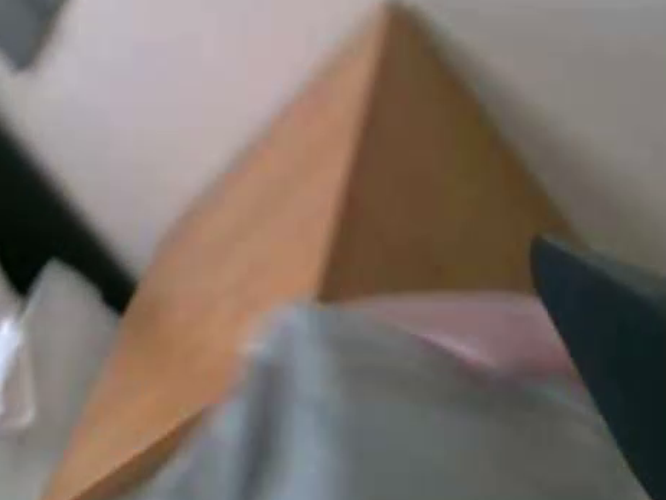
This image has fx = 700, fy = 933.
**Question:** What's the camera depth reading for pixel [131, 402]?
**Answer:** Pixel [131, 402] sits about 599 mm away.

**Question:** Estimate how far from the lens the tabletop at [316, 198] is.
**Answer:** It's about 517 mm away.

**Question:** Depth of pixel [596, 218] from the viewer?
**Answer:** Roughly 737 mm from the viewpoint.

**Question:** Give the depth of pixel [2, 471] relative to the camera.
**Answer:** 700 mm, roughly.

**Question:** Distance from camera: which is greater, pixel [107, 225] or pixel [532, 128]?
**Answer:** The more distant is pixel [107, 225].

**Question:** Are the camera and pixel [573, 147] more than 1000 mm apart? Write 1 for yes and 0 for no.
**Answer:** 0

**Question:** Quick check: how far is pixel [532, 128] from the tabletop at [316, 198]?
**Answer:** Just about 276 mm.

